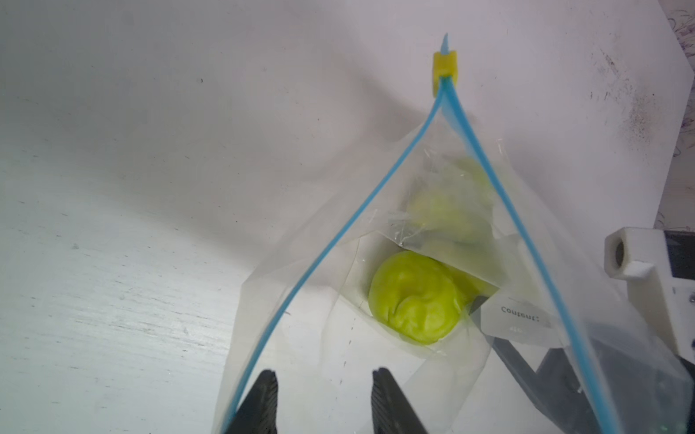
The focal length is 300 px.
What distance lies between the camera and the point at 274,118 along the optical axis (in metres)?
0.22

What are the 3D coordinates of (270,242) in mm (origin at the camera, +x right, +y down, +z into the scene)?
(-60, 18, 225)

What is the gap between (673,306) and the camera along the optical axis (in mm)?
198

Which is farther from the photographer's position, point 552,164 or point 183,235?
point 552,164

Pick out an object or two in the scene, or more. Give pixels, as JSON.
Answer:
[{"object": "white label", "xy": [517, 317]}]

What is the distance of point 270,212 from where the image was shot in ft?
0.73

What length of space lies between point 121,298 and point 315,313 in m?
0.14

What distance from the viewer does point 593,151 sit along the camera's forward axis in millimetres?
447

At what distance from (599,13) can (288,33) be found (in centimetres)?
45.3

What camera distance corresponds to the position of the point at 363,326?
0.28 metres

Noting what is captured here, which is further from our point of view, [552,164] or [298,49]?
[552,164]

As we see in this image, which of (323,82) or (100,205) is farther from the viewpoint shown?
(323,82)

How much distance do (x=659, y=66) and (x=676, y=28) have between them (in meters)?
0.11

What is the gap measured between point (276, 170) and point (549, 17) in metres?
0.38

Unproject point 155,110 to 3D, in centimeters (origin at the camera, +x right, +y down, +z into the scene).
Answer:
(-12.3, -6.4, 18.0)

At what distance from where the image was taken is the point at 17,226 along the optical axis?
15.3 centimetres

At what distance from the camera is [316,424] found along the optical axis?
0.857 ft

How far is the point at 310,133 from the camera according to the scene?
23.3 cm
